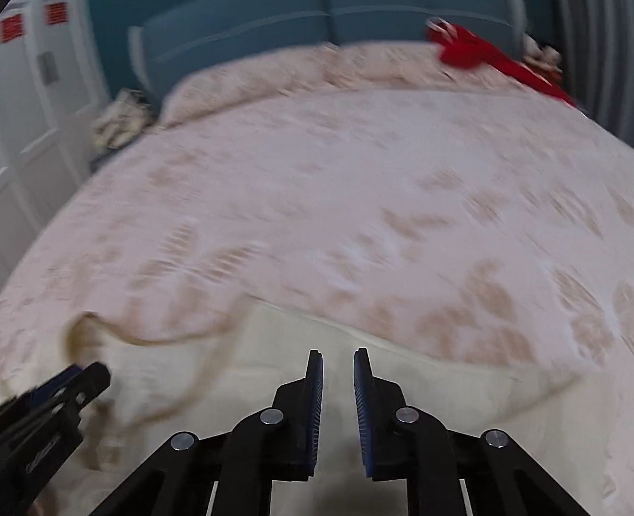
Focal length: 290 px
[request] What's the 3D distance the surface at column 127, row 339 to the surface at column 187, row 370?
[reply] 3.3 in
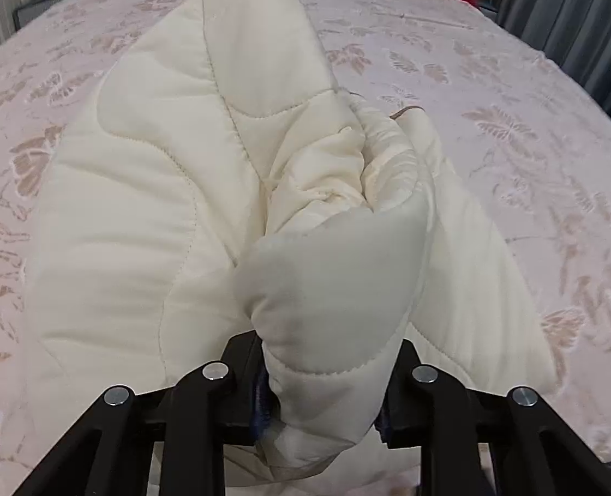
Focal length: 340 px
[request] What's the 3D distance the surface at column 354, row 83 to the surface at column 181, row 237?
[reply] 14.5 in
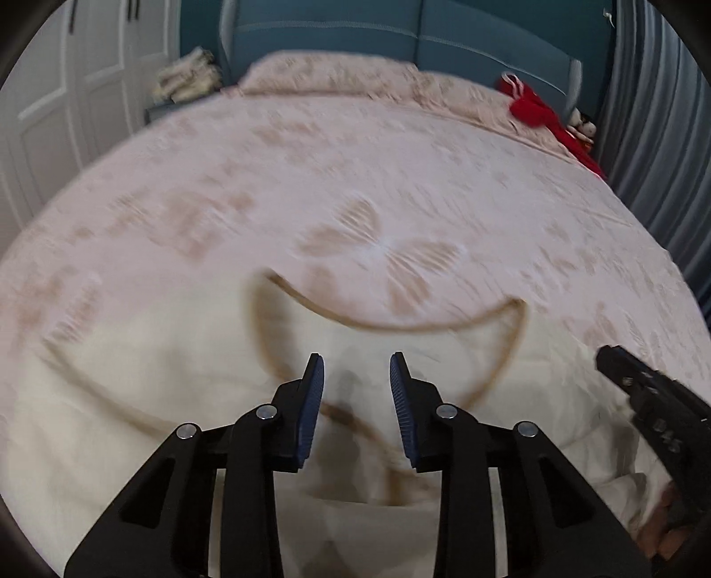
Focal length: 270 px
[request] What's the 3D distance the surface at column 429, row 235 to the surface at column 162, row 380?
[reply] 9.8 in
